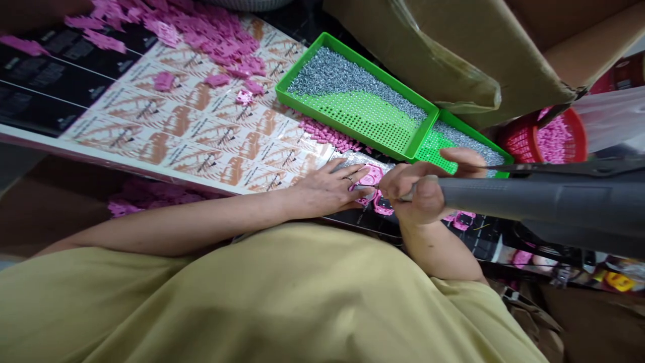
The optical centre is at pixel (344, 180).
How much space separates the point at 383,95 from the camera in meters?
0.284

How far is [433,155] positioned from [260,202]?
32.8cm

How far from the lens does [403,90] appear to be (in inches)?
11.06

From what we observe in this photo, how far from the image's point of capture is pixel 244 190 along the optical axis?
225mm

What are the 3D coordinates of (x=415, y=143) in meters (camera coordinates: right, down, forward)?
(0.137, -0.095, 0.308)

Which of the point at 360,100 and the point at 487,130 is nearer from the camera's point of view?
the point at 360,100

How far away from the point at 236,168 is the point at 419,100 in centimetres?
34.3

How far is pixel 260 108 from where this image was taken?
0.773ft

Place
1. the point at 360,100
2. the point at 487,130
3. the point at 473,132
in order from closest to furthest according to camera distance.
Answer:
the point at 360,100
the point at 473,132
the point at 487,130

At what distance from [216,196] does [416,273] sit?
29.0cm

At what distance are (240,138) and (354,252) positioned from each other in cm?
25.2

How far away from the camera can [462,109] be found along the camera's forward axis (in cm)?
27.8

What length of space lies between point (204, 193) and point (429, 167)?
275 mm

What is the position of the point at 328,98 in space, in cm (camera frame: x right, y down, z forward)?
(-2.4, -17.4, 25.5)

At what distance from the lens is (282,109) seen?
0.244 metres

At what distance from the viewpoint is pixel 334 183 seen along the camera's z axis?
214 mm

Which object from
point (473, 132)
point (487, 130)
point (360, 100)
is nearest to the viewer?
point (360, 100)

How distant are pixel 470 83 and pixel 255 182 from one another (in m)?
0.385

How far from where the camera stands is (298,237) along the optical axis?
0.641 feet

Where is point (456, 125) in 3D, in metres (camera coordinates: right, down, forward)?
(0.230, -0.148, 0.327)

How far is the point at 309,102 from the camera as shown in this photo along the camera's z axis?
0.813 ft

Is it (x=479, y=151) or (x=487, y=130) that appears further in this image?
(x=487, y=130)
